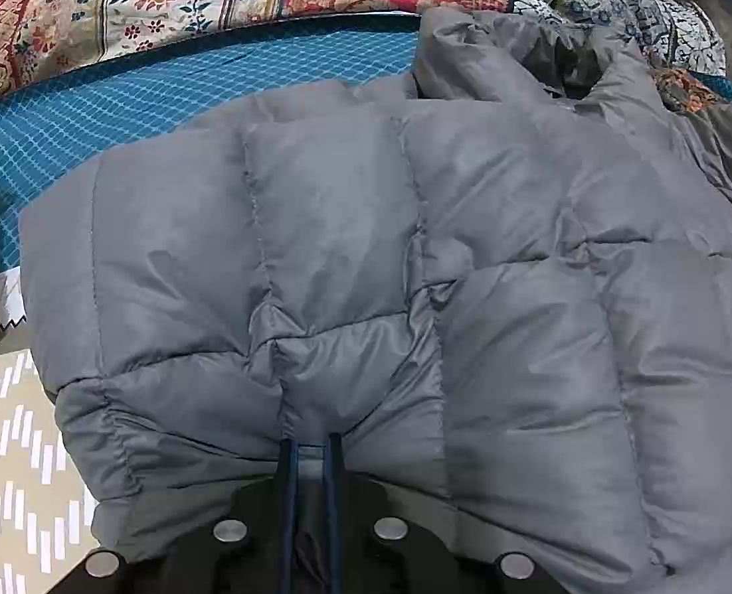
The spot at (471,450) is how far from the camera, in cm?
9.1 cm.
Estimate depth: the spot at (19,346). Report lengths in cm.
13.4 cm.
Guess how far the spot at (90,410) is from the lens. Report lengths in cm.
8.3 cm.
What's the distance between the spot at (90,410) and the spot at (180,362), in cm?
2.8 cm.
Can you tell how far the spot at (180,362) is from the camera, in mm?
90 mm.
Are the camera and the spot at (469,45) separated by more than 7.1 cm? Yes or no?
Yes.
